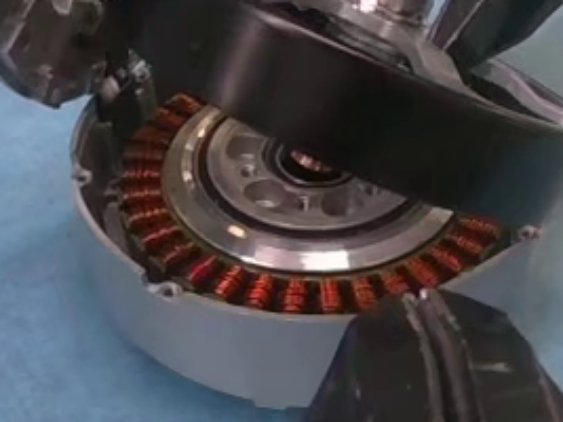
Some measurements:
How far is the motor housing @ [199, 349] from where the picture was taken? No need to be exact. The motor housing @ [199, 349] sits 14 centimetres from the camera.
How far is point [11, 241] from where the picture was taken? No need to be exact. Point [11, 241] sits 19 centimetres from the camera.
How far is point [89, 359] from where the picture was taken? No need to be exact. Point [89, 359] sits 17 centimetres from the camera.
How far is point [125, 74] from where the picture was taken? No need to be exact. Point [125, 74] sits 18 centimetres from the camera.
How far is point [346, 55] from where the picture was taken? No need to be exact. Point [346, 55] sits 10 centimetres from the camera.
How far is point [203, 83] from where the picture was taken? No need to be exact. Point [203, 83] sits 11 centimetres from the camera.
